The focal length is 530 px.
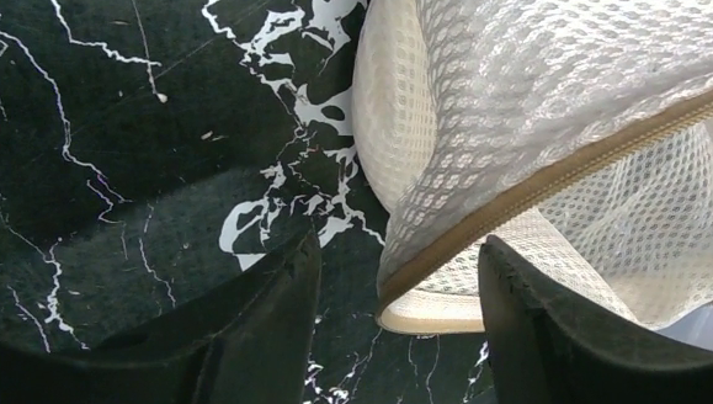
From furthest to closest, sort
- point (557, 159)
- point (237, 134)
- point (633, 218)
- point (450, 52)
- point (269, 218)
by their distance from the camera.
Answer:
point (633, 218) > point (269, 218) > point (237, 134) > point (450, 52) > point (557, 159)

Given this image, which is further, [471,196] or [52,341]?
[52,341]

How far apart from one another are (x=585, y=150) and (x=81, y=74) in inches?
4.69

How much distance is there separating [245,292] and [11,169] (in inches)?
3.11

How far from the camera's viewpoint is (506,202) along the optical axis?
0.318 ft

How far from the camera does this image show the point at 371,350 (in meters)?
0.268

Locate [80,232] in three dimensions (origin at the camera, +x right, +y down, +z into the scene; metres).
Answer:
(-0.077, 0.008, 0.156)

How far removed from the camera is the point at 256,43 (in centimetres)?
15.5

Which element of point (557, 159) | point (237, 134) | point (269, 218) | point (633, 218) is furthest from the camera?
point (633, 218)

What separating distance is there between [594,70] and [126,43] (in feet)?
0.366

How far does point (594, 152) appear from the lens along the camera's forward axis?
8.9 cm

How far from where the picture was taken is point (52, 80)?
0.133 metres

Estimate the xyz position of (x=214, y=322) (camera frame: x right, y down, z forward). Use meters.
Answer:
(-0.022, 0.019, 0.087)

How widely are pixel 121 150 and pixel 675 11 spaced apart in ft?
0.460

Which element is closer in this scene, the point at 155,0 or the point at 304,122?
the point at 155,0

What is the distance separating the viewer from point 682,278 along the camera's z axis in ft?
0.665

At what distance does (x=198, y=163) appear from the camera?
0.165 meters

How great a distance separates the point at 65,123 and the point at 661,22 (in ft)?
0.462

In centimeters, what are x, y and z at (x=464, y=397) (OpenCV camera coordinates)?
(7.4, 13.1, 35.8)

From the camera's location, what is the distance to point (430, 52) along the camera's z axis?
12.7cm

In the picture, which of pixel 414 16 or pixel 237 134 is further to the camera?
pixel 237 134

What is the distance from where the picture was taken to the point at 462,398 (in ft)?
1.173

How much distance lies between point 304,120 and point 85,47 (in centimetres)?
6.7
